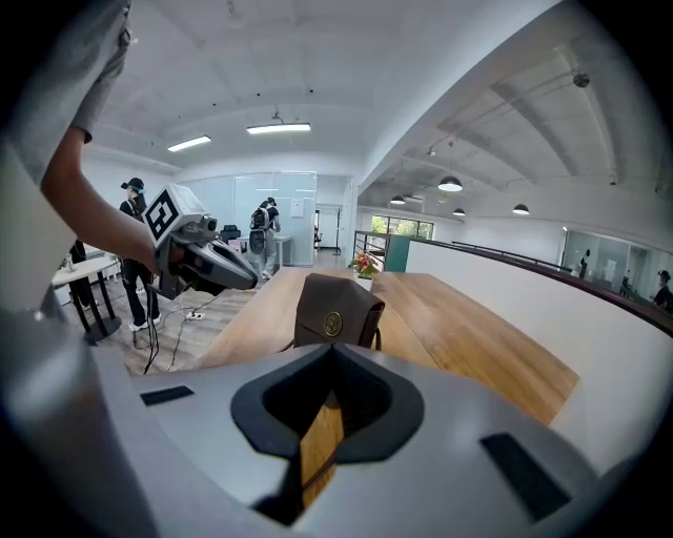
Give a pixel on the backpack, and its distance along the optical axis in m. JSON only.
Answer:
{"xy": [338, 313], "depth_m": 0.192}

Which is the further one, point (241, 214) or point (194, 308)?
point (241, 214)

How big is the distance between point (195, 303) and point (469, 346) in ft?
8.822

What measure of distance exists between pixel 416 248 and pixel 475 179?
5537mm

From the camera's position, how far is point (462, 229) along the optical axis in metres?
5.661

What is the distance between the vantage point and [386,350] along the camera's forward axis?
14.28 inches

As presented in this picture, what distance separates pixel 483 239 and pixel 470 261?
6419 mm

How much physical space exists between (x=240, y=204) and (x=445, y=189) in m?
4.915

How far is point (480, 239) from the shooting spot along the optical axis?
194.97 inches

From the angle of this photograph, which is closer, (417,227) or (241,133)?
(241,133)

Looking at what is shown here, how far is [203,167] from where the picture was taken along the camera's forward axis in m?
3.141

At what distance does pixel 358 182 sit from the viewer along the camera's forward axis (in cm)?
361.9

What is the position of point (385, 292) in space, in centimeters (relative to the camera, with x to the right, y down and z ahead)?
(21.6, 12.0, 70.2)

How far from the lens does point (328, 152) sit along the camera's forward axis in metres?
3.343

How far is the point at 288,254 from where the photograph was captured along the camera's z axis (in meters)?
3.930

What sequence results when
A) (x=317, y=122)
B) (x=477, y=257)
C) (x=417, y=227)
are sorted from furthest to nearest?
(x=417, y=227) > (x=317, y=122) > (x=477, y=257)

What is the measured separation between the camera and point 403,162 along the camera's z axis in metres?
4.063

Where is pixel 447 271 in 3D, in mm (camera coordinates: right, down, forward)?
(680, 33, 875)
